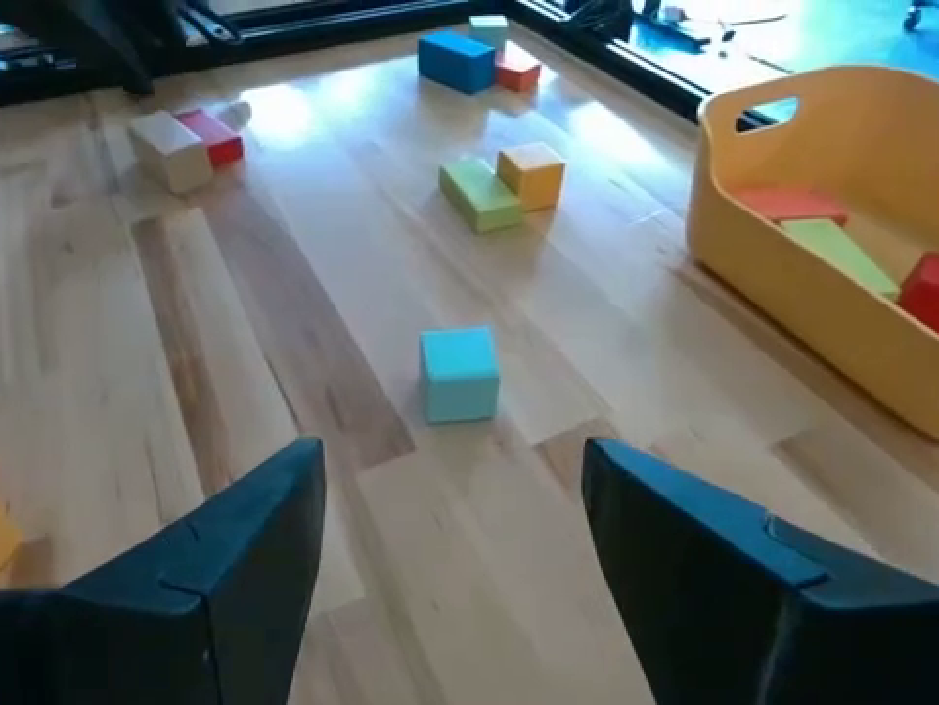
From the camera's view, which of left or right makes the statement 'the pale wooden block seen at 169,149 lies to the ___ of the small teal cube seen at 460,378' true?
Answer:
left
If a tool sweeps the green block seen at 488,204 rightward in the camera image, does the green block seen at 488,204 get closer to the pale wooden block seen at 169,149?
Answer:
no
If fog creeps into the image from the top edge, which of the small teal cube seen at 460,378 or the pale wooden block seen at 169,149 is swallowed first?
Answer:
the pale wooden block
